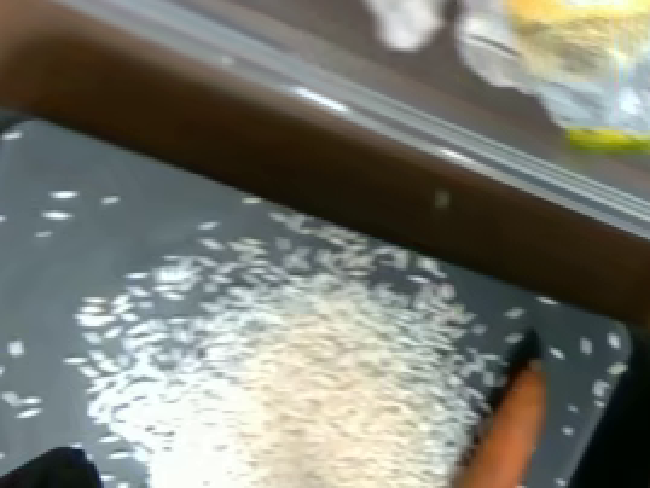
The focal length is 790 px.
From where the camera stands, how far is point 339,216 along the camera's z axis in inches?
11.64

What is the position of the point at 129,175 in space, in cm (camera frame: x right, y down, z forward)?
(-6.6, -2.4, 28.8)

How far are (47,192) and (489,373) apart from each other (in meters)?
0.18

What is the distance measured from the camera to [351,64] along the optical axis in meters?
0.28

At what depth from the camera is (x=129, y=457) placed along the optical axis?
31.9 centimetres

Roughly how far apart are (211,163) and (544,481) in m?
0.19

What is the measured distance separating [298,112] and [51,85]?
83mm

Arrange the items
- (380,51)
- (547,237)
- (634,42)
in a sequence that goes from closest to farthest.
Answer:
(634,42) < (380,51) < (547,237)

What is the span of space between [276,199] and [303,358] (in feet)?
0.20

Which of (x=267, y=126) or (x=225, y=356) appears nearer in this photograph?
(x=267, y=126)

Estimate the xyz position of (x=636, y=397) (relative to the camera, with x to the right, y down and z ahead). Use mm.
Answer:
(128, 63, 308)

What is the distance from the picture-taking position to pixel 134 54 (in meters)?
0.28

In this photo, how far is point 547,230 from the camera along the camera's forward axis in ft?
0.97

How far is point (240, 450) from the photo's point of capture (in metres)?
0.32

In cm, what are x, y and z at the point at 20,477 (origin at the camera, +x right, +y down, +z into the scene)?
(-3.1, 2.4, 8.9)

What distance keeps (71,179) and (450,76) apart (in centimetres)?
13.7

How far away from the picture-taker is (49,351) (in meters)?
0.31

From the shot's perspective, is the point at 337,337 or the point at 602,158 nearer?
the point at 602,158

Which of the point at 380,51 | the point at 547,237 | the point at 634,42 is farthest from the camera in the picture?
the point at 547,237

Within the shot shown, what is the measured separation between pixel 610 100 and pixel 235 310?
155mm

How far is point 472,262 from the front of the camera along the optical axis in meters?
0.30

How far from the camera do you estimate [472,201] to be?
0.964ft
